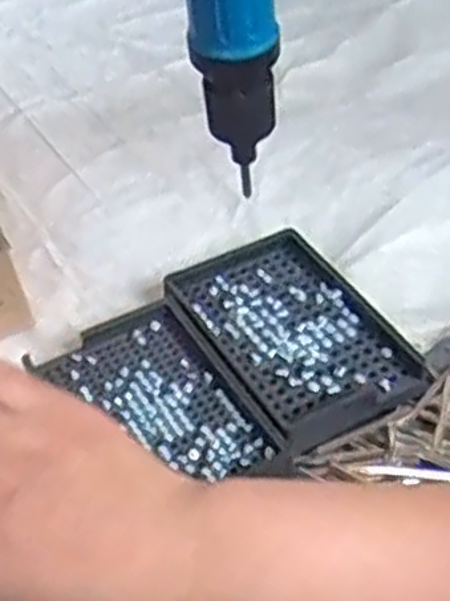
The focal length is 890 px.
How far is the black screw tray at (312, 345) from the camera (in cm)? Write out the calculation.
Edges: (239, 248), (367, 423)
True span ≈ 12.1 cm
Span in pixels = sqrt((367 - 239)^2 + (423 - 248)^2) = 217 px
Distance from the camera = focal length * true span / span in pixels = 890 * 12.1 / 217 = 49.6 cm
